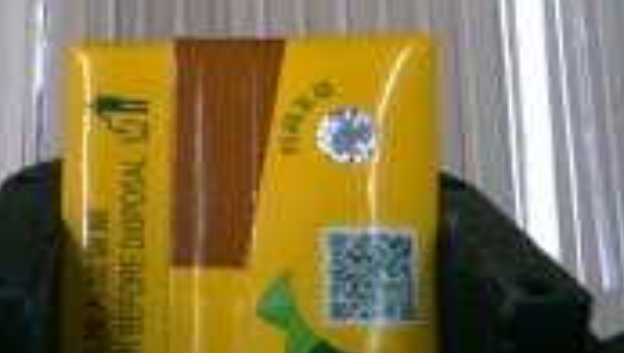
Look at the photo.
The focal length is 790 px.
Kindly provide the distance between the point at <5, 315> and the point at <113, 243>. I need it in metres.
0.014 m

the depth at the point at <254, 340>? I need it in metres.
0.073 m

For this image, determine the depth of the point at <113, 243>. I need it in metres.
0.073 m

Which one is deeper in the image, the point at <52, 30> or the point at <265, 232>?
the point at <52, 30>

Report the depth value at the point at <59, 23>. I need it in metres.
0.195 m

Could you estimate how far the point at <369, 329> is from the camera? I need it in metres.
0.074 m

